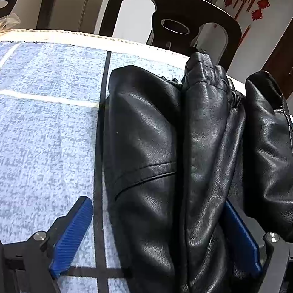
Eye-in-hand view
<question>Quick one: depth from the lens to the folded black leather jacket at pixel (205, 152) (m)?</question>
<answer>The camera sees the folded black leather jacket at pixel (205, 152) at a depth of 0.102m.</answer>
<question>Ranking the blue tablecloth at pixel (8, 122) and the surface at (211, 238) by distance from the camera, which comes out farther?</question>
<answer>Between the surface at (211, 238) and the blue tablecloth at pixel (8, 122), the one that lies farther from the camera is the blue tablecloth at pixel (8, 122).</answer>
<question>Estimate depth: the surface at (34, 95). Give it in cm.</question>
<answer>The camera sees the surface at (34, 95) at a depth of 16.7cm.</answer>
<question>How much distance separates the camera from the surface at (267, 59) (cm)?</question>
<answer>The depth of the surface at (267, 59) is 175.0cm.</answer>
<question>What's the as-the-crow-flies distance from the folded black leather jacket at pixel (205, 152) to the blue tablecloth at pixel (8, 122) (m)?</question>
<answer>In the real scene, the folded black leather jacket at pixel (205, 152) and the blue tablecloth at pixel (8, 122) are separated by 0.169m, point to point.</answer>
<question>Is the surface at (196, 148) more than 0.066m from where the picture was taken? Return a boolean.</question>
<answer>True</answer>
